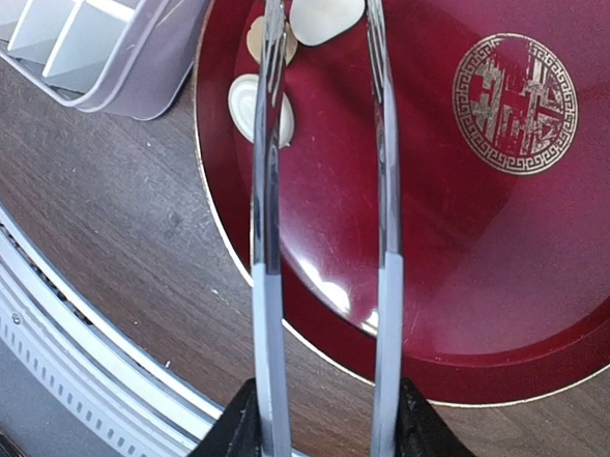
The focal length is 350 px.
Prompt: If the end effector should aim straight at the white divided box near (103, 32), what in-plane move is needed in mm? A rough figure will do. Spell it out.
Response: one hundred eleven millimetres to the left and one hundred eleven millimetres up

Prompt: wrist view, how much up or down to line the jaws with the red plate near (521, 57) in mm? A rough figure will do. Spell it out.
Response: ninety-six millimetres up

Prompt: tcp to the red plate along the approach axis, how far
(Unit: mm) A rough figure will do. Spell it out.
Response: ninety-seven millimetres

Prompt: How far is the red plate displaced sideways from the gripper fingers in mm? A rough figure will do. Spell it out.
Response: ninety-five millimetres to the right

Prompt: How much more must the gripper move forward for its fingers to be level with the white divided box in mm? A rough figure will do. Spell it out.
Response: ninety-six millimetres

